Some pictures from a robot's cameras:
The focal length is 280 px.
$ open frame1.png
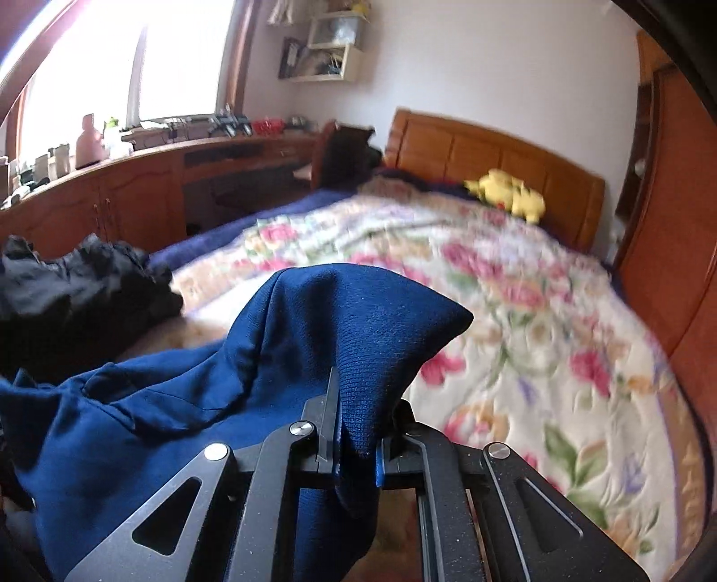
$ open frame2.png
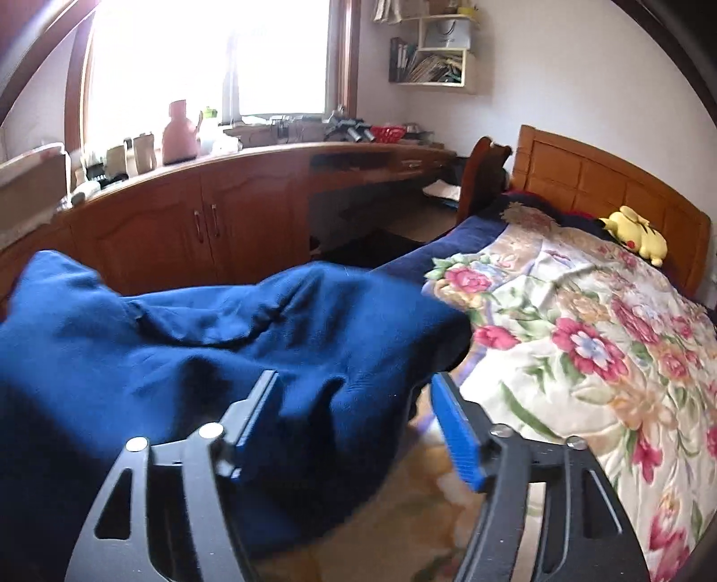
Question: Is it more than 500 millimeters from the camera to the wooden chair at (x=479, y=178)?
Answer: Yes

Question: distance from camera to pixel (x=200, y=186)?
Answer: The depth of pixel (x=200, y=186) is 653 millimeters.

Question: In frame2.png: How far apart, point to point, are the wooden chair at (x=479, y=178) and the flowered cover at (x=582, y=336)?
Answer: distance from the wooden chair at (x=479, y=178) to the flowered cover at (x=582, y=336) is roughly 832 millimeters

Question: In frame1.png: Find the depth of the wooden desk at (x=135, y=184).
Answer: The distance from the camera to the wooden desk at (x=135, y=184) is 745 millimeters.

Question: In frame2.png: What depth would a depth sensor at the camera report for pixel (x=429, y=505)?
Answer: The image puts pixel (x=429, y=505) at a depth of 233 millimeters.

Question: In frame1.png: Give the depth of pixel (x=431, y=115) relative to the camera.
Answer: The distance between the lens and pixel (x=431, y=115) is 1352 millimeters.

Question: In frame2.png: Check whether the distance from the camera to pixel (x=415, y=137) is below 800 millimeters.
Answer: No

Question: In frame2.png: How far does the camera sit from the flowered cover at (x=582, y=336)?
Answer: Seen from the camera, the flowered cover at (x=582, y=336) lies at a depth of 488 millimeters.

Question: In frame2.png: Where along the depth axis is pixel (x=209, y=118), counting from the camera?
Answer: The distance between the lens and pixel (x=209, y=118) is 849 millimeters.

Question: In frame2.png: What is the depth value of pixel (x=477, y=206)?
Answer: Seen from the camera, pixel (x=477, y=206) lies at a depth of 1137 millimeters.

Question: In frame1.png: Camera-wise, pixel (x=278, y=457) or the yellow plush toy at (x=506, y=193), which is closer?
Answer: Comparing how far pixel (x=278, y=457) and the yellow plush toy at (x=506, y=193) are from the camera, the nearer is pixel (x=278, y=457).

